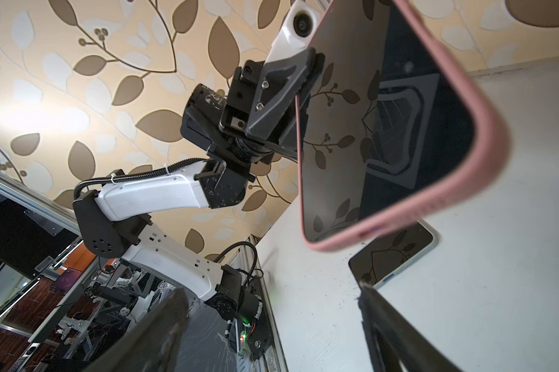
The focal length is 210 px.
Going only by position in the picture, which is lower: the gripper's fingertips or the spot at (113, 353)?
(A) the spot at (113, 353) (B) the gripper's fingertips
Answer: A
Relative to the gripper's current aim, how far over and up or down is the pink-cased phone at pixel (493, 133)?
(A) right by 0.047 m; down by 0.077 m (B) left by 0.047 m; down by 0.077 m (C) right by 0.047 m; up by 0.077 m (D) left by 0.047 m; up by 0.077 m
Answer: C
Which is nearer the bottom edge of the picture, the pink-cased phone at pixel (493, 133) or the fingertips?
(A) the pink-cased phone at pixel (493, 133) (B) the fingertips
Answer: B
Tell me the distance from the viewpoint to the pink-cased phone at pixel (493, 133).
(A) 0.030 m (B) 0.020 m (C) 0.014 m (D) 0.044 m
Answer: D
